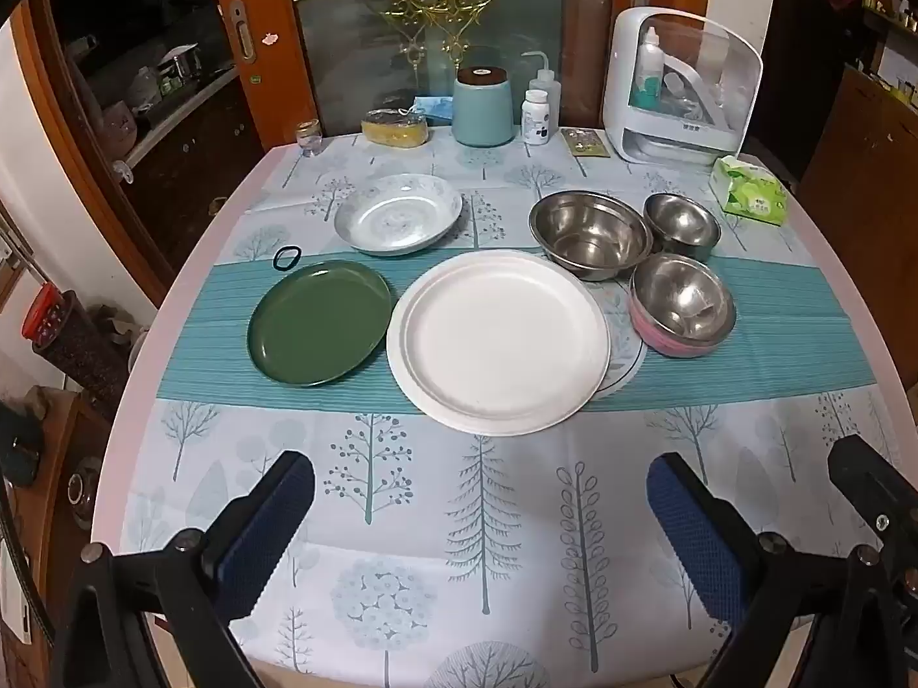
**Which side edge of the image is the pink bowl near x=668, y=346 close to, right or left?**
right

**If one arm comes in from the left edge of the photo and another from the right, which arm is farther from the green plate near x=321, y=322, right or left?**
right

